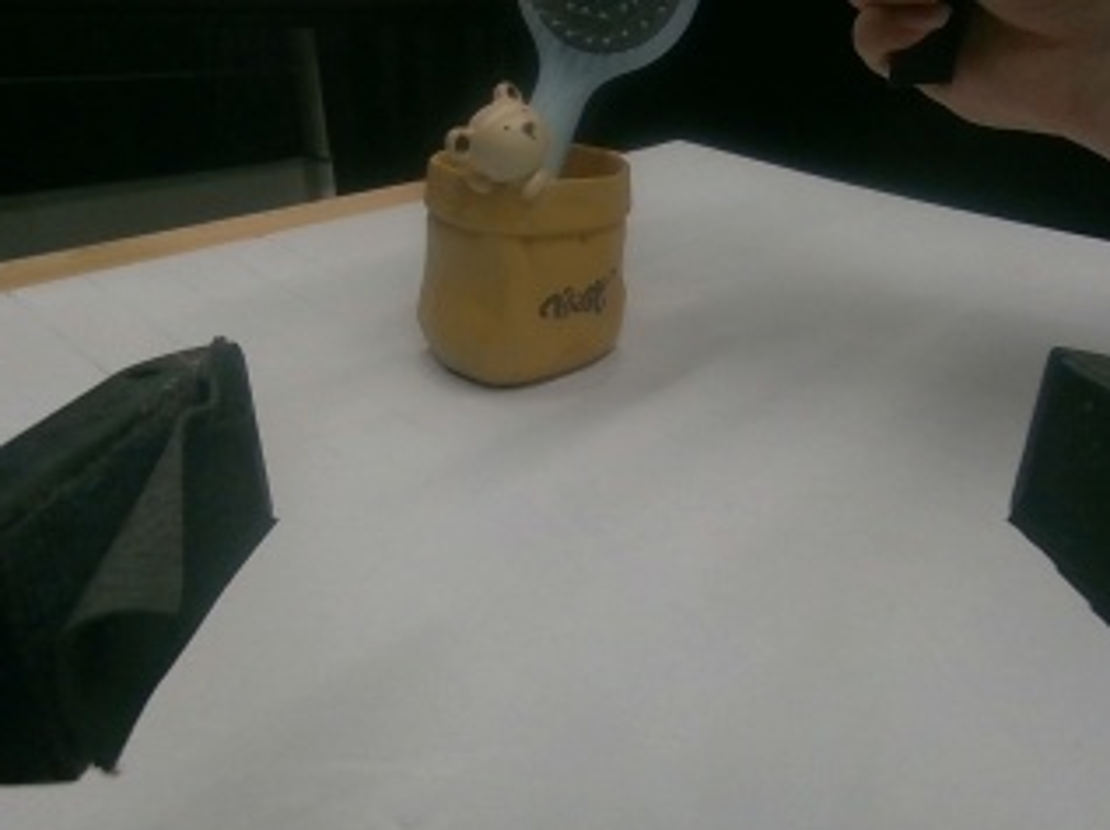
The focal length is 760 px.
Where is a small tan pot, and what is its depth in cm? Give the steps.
Location: (523, 281)
Endpoints: (427, 261), (619, 269)
Size in pixels = sqrt((619 - 427)**2 + (269 - 261)**2) = 192 px
True size ~ 10.0 cm
Distance from the camera = focal length * true size / size in pixels = 760 * 10.0 / 192 = 39.6 cm
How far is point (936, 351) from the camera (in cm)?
45.5
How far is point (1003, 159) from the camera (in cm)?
75.8
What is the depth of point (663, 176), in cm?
73.5
